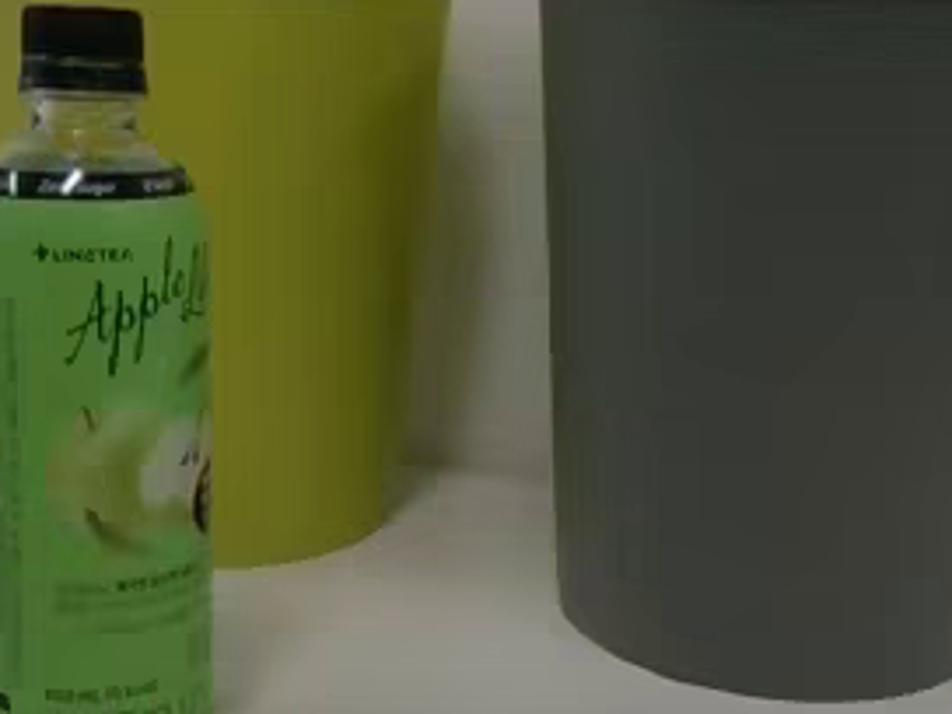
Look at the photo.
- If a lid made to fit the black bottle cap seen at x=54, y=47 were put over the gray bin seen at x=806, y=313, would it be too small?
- Yes.
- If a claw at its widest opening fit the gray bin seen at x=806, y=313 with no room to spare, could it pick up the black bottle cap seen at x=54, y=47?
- Yes.
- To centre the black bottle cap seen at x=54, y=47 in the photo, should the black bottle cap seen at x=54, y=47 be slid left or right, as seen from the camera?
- Right.
